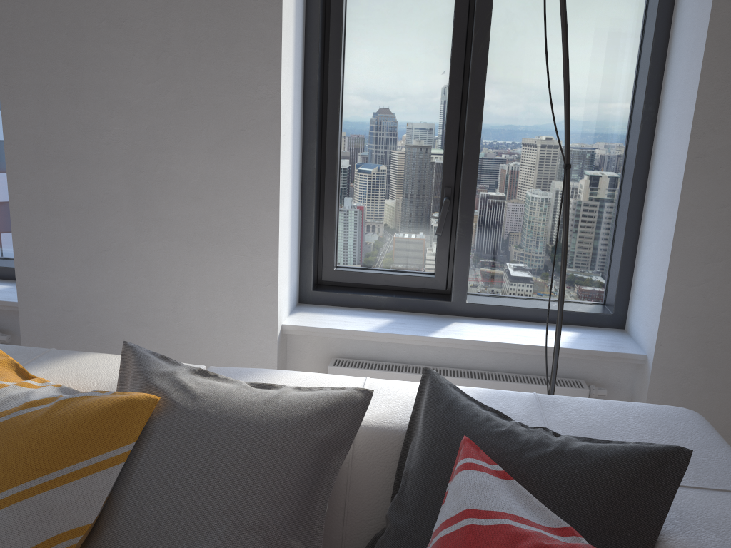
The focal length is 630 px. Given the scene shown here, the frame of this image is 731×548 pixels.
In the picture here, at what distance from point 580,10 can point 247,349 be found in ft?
5.75

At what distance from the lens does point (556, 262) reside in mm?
2567

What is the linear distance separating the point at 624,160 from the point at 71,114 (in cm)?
204

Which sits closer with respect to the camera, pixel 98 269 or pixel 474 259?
pixel 98 269

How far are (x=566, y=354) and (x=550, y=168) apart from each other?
0.74 m

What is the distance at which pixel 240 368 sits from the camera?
1.61m

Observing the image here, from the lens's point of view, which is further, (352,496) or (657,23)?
(657,23)

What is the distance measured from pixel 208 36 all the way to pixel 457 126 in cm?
97

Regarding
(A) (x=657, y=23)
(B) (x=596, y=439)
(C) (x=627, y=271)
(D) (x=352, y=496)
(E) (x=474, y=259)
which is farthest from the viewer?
(E) (x=474, y=259)

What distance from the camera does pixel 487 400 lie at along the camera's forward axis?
1.47 meters

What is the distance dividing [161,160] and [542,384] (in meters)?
1.59

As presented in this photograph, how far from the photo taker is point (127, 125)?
85.5 inches

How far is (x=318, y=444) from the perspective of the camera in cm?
122

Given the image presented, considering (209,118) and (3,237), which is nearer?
(209,118)

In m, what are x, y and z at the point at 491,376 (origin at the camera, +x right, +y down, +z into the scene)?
(0.47, 0.38, 2.36)

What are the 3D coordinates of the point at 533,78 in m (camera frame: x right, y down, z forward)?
(0.64, -0.75, 2.42)

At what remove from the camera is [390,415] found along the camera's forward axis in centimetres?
138

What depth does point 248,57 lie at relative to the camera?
207 centimetres

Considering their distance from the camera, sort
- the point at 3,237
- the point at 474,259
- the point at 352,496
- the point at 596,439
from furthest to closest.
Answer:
the point at 3,237
the point at 474,259
the point at 352,496
the point at 596,439

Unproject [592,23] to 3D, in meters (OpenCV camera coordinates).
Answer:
(0.84, -0.93, 2.35)

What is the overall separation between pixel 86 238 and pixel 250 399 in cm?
136

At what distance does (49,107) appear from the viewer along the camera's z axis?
2190 millimetres

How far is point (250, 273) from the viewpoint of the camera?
7.36 ft
